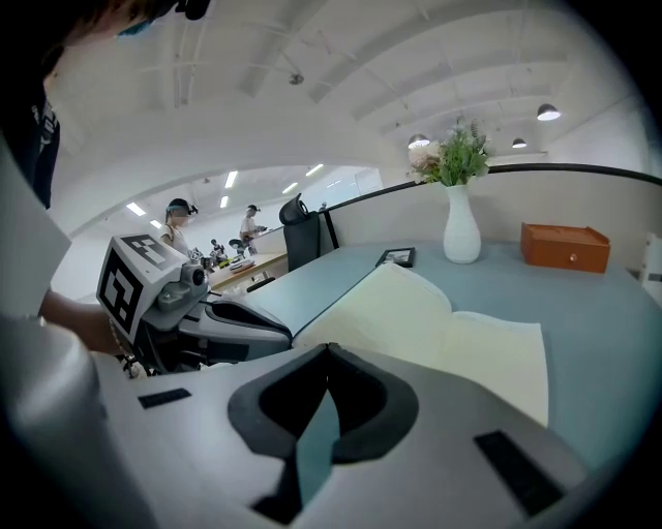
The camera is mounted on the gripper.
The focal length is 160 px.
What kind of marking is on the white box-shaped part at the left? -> A black and white square marker pattern
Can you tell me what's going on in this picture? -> Seen from a gripper's camera, a bluish-grey desk holds what looks like an open book, a vase of flowers, a small frame and an orange-brown box, with people working in the background of a bright white room.
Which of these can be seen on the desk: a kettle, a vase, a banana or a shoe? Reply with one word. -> Vase
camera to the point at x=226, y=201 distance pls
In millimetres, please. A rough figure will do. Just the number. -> 4272
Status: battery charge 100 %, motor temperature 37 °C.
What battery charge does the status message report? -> 100 %
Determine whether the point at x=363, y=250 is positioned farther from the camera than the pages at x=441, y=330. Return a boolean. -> true
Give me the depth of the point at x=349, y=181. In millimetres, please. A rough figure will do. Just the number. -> 5085
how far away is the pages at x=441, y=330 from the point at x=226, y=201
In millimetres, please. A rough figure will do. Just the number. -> 5820
